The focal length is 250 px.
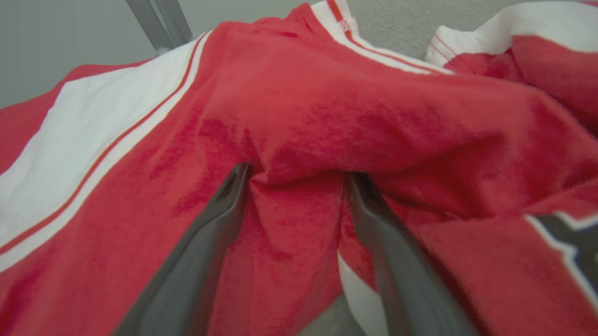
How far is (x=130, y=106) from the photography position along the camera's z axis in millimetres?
136

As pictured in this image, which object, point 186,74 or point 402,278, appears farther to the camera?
point 186,74

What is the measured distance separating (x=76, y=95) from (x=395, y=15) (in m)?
0.256

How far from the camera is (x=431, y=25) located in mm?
193

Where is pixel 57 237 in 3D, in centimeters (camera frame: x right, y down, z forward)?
(-10.7, 3.1, 10.3)

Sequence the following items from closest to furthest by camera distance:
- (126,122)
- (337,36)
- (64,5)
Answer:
(337,36)
(126,122)
(64,5)

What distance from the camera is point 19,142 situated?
15.0 centimetres

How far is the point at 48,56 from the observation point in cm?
35.8

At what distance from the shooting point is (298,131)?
0.270 feet

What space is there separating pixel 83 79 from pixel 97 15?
317mm

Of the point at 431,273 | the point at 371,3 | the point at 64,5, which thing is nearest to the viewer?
the point at 431,273

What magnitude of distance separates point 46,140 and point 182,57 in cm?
10.2

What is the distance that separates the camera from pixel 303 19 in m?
0.114

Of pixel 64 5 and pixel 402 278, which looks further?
pixel 64 5

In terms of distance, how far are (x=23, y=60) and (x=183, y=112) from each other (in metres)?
0.456

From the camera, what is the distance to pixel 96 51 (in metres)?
0.396

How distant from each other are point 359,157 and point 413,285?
0.040 meters

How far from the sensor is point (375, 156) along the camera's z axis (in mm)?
83

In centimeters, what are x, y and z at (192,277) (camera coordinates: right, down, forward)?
(-2.7, 2.8, 6.3)

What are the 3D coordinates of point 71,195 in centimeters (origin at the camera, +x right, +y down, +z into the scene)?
(-11.2, 1.4, 11.4)

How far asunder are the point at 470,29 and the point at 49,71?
58.3cm

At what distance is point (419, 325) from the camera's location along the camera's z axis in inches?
2.25

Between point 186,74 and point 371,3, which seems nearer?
point 186,74
